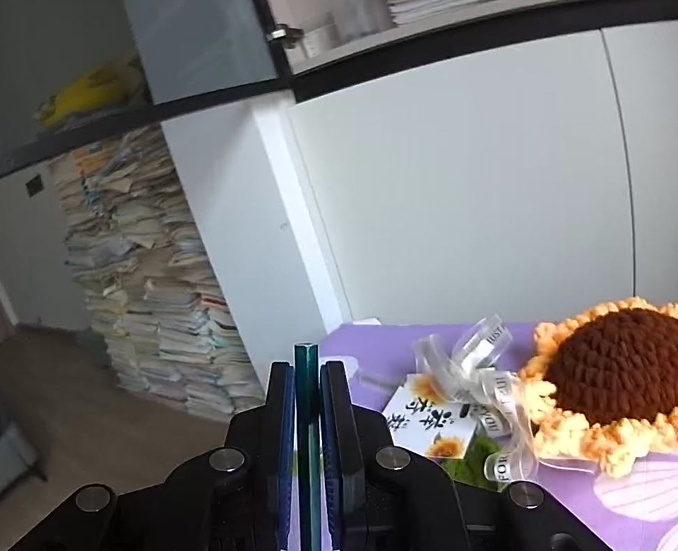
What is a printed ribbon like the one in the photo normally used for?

Decorating gifts or bouquets

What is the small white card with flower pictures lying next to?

A crocheted flower and a clear ribbon

What's the distance to the crochet sunflower at [633, 379] from the camera position? Reply in plain English.

Roughly 23.5 cm.

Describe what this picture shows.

A black gripper holds a thin dark green stick in front of a purple surface with a crocheted flower, a ribbon and a card, while a tall stack of papers stands in the background on the left.

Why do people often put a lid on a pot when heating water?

The lid keeps the heat in, so the water boils sooner.

Guess how far the point at [633, 424] is from the lens. Reply in plain English.

21.8 cm or so.

